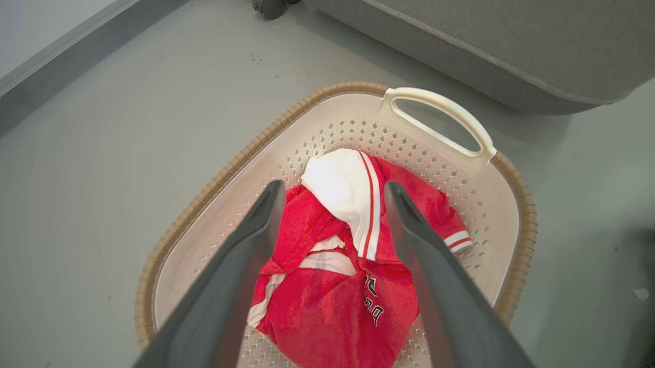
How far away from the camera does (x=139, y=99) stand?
1.452 feet

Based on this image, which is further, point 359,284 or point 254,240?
point 359,284

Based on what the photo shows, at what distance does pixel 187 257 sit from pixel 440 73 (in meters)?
0.475

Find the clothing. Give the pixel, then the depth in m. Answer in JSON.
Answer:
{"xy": [327, 306], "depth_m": 0.254}

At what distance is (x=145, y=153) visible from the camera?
0.401m

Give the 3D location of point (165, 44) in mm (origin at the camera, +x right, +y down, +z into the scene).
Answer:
(-325, -266, 495)

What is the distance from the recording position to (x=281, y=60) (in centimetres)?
47.1

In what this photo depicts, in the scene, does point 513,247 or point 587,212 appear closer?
point 513,247

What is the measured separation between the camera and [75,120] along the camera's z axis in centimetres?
42.9

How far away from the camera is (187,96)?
0.443m

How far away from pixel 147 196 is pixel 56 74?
31.5 cm

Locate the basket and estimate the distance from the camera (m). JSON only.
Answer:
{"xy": [521, 215], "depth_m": 0.210}

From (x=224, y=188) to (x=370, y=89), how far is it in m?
0.166

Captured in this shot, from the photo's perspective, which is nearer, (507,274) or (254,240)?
(254,240)

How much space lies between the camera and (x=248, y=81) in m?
0.453

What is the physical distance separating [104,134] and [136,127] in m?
0.056

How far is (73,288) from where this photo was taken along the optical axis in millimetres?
324

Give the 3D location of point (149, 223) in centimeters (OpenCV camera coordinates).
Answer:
(-25.6, 7.0, 35.7)

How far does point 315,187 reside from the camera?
11.46 inches
